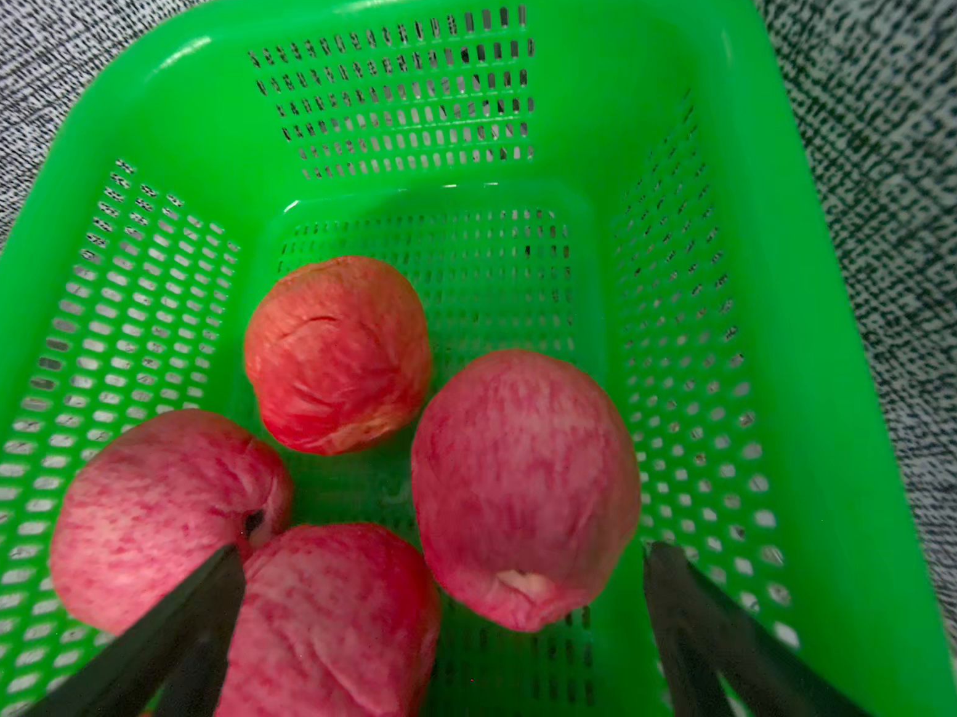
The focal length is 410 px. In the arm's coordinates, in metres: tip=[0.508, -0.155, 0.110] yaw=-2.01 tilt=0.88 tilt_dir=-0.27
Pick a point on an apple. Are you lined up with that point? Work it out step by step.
Apple: pixel (521, 484)
Spot straight below the gripper: (462, 563)
Error right in the image ≈ 0.017 m
Error up in the image ≈ 0.019 m
Image right, in the arm's axes = (cos(yaw), sin(yaw)) = (cos(-2.01), sin(-2.01)) = (-0.425, -0.905)
Image up, in the arm's axes = (-sin(yaw), cos(yaw)) = (0.905, -0.425)
Move = error right · image right + error up · image up = 0.017 · (-0.425, -0.905) + 0.019 · (0.905, -0.425) = (0.010, -0.023) m
New position = tip + move = (0.508, -0.155) + (0.010, -0.023) = (0.518, -0.178) m
Distance to move = √(0.010² + (-0.023)²) = 0.025 m
Lined up (within 0.02 m)? 0.025 ≥ 0.02, so no
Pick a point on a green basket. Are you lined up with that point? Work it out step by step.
Green basket: pixel (380, 93)
Spot straight below the gripper: (462, 563)
Error right in the image ≈ -0.038 m
Error up in the image ≈ 0.187 m
Image right, in the arm's axes = (cos(yaw), sin(yaw)) = (cos(-2.01), sin(-2.01)) = (-0.425, -0.905)
Image up, in the arm's axes = (-sin(yaw), cos(yaw)) = (0.905, -0.425)
Move = error right · image right + error up · image up = -0.038 · (-0.425, -0.905) + 0.187 · (0.905, -0.425) = (0.185, -0.045) m
New position = tip + move = (0.508, -0.155) + (0.185, -0.045) = (0.693, -0.200) m
Distance to move = √(0.185² + (-0.045)²) = 0.190 m
Lined up (within 0.02 m)? 0.190 ≥ 0.02, so no
